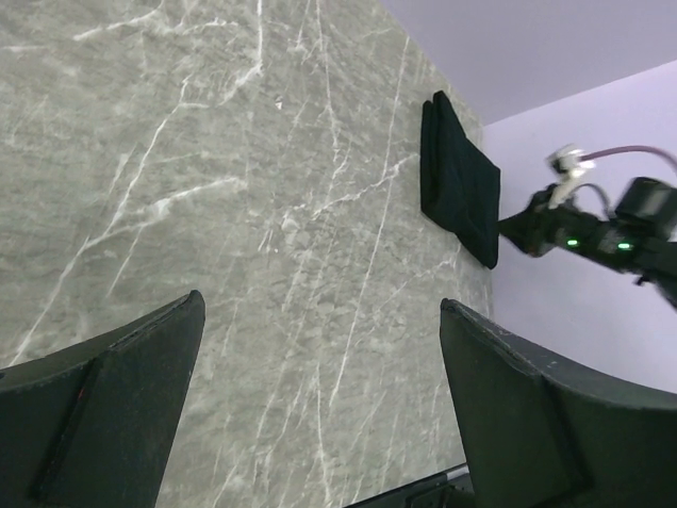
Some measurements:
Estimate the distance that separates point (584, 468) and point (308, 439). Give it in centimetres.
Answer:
38.7 cm
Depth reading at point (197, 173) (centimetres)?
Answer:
35.7 cm
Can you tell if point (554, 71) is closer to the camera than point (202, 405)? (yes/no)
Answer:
no
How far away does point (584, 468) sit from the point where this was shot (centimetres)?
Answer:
6.2 cm
